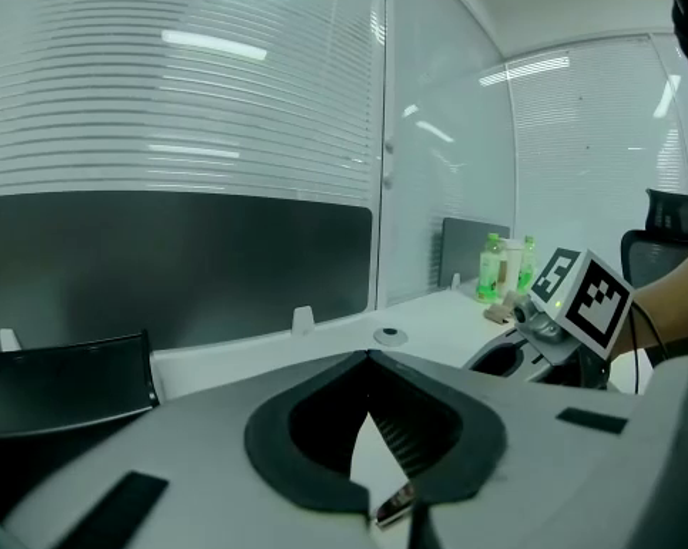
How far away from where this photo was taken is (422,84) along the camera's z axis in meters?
0.497

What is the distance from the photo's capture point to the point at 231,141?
306mm

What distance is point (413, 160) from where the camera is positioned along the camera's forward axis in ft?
1.754

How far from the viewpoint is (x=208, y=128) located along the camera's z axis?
0.919ft

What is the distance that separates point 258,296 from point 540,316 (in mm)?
383

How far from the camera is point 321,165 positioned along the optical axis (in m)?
0.403

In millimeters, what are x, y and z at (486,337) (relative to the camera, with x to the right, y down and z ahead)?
(292, 140, 390)

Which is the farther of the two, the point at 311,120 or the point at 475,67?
the point at 475,67

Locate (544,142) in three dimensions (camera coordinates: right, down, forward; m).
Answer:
(1.323, -0.840, 0.901)

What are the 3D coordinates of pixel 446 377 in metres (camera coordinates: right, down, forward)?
(0.039, 0.041, 0.075)

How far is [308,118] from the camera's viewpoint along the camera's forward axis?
1.197 ft

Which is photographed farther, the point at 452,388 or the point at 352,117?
the point at 352,117

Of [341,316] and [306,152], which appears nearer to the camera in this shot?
[306,152]

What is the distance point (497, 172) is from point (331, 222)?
1098 mm

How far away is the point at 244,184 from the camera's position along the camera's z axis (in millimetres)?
337

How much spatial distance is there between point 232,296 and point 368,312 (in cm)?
31.4

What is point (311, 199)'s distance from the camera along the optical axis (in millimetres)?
409

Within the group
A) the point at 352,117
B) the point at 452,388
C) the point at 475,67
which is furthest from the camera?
the point at 475,67

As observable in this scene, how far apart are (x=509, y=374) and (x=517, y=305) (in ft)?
0.230

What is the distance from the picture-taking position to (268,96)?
0.313 metres

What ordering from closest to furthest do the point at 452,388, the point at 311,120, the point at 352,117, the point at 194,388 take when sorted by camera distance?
the point at 452,388 < the point at 194,388 < the point at 311,120 < the point at 352,117

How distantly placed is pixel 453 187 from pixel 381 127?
381 millimetres

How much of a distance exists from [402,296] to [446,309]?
5.06 inches
